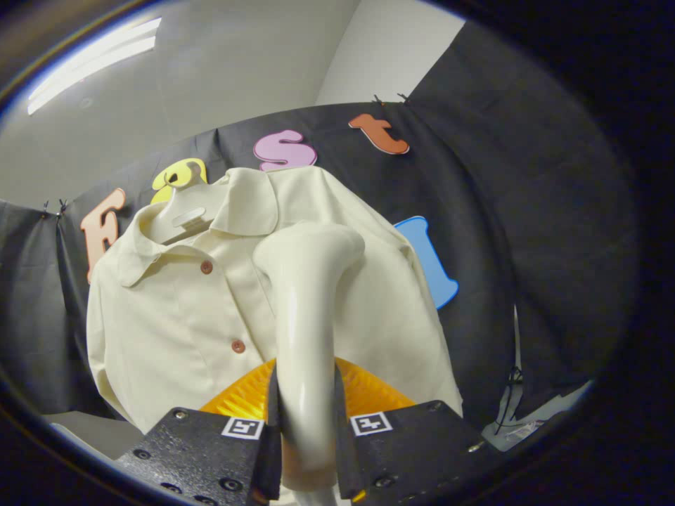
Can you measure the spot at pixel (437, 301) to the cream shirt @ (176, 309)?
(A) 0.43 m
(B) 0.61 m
(B)
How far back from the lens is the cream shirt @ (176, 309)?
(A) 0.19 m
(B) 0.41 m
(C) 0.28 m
(A)
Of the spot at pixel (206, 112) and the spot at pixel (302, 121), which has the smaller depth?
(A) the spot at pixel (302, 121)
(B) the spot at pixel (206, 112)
(A)
